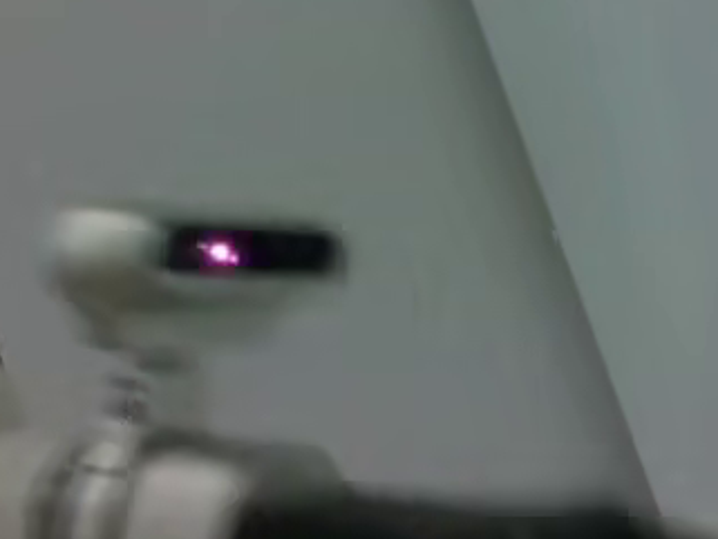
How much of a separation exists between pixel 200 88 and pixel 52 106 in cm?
9.1

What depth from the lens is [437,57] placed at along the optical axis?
90.8 centimetres

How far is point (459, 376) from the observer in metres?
0.90

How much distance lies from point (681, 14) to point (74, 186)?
0.38 m

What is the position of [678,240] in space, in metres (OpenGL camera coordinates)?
(0.191, 0.017, -0.800)

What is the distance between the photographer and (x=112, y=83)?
0.85 metres

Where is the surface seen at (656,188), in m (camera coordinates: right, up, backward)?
(0.178, 0.048, -0.802)

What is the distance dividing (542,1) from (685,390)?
0.26 metres

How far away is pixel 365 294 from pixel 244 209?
96 mm

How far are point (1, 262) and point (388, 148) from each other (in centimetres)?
25.4

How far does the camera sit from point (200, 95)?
86.2 cm

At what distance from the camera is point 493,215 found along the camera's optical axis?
913 millimetres

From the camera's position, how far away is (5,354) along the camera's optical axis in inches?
32.34

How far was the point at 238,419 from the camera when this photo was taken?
859 millimetres

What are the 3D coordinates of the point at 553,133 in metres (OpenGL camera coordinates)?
(0.127, 0.089, -0.874)

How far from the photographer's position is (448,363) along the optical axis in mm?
899

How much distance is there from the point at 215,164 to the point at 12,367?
17.4 centimetres

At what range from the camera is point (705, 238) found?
77.7cm
